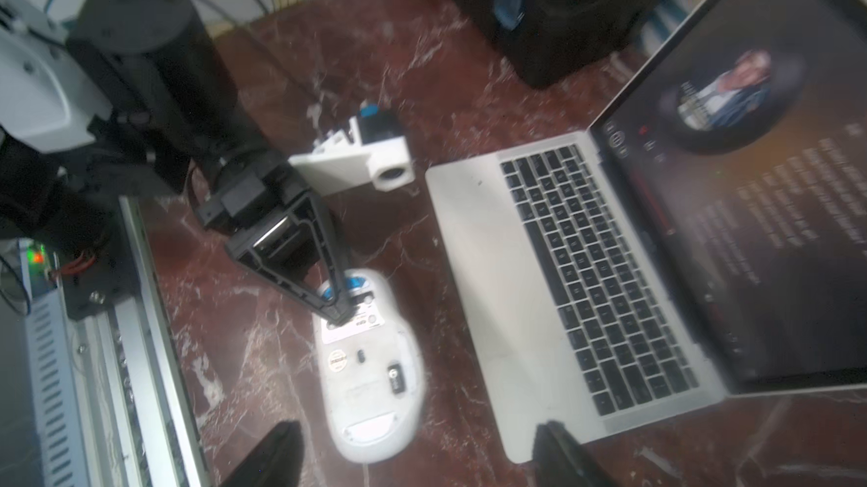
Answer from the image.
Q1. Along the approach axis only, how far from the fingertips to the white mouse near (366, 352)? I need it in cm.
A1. 9.3cm

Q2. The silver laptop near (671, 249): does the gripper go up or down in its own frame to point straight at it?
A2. down

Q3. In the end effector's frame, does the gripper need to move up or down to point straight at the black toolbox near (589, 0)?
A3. up

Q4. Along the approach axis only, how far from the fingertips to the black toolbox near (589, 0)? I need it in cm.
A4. 37.0cm

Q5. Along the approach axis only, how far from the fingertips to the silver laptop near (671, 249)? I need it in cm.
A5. 24.6cm

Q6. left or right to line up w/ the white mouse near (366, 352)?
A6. left

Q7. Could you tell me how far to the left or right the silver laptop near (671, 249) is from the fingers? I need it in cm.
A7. 26.2cm right

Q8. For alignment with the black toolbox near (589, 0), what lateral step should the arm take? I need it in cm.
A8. 18.4cm right

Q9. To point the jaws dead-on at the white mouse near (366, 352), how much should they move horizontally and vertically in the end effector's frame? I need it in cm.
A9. 3.2cm left; 5.6cm down

